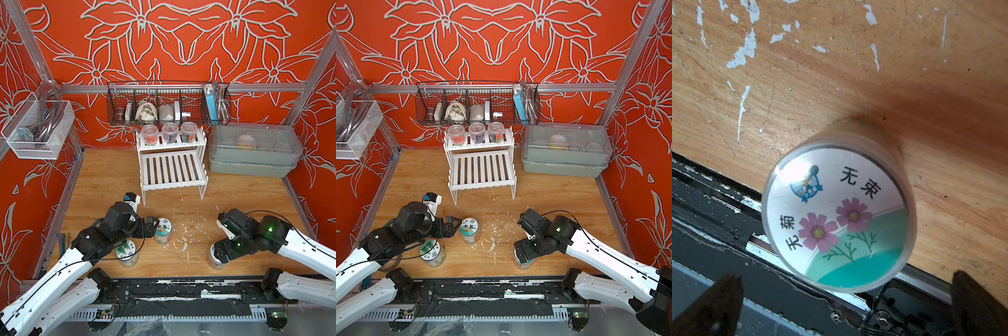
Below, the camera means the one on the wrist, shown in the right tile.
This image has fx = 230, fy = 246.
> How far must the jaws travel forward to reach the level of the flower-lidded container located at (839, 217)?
3.0 cm
